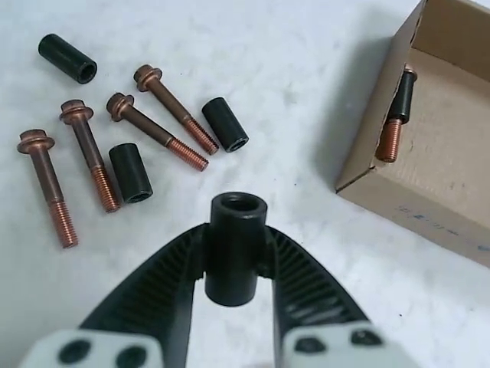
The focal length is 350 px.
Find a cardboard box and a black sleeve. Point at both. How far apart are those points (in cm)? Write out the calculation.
Cardboard box: pixel (429, 211), depth ≈ 17.5 cm
Black sleeve: pixel (236, 230), depth ≈ 11.2 cm
Difference across the image ≈ 9.6 cm
Depth difference = 17.5 - 11.2 = 6.3 cm
Total distance = √(difference across the image² + depth difference²) = √(9.6² + 6.3²) = 11.5 cm
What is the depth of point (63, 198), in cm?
20.7
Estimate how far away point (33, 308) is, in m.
0.187
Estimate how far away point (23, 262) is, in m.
0.194
